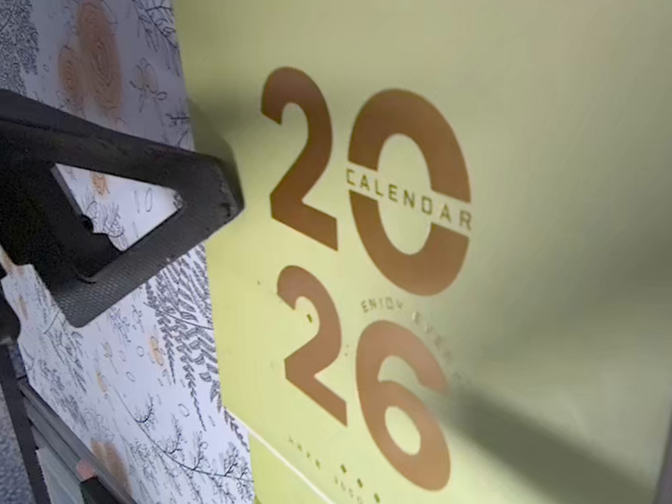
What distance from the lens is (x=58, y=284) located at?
0.20 meters

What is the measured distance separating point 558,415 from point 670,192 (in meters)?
0.04

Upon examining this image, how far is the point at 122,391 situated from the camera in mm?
358

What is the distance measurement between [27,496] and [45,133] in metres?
0.63

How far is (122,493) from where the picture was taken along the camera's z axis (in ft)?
1.40

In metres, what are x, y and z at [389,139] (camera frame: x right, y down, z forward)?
(0.011, -0.020, 0.109)

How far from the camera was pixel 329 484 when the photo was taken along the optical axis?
170mm

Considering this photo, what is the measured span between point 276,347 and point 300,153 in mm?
62

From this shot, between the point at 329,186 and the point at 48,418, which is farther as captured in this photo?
the point at 48,418

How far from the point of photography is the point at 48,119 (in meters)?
0.18

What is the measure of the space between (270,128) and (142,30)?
0.324 feet

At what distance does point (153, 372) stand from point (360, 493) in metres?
0.18

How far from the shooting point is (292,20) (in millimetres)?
126

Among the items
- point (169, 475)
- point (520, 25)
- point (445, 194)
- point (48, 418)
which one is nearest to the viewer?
point (520, 25)

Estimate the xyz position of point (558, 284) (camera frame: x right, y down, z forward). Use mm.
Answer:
(36, 5, 85)

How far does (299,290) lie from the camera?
15.4 cm

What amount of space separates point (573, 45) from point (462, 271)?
1.71 inches

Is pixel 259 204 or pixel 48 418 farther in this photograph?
pixel 48 418

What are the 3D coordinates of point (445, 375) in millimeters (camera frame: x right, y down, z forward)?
(23, 24, 114)

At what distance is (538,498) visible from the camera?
100 mm

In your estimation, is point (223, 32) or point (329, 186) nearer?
point (329, 186)

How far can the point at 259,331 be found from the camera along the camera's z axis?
7.13 inches

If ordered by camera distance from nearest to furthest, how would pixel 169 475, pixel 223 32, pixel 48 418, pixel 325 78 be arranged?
pixel 325 78 → pixel 223 32 → pixel 169 475 → pixel 48 418
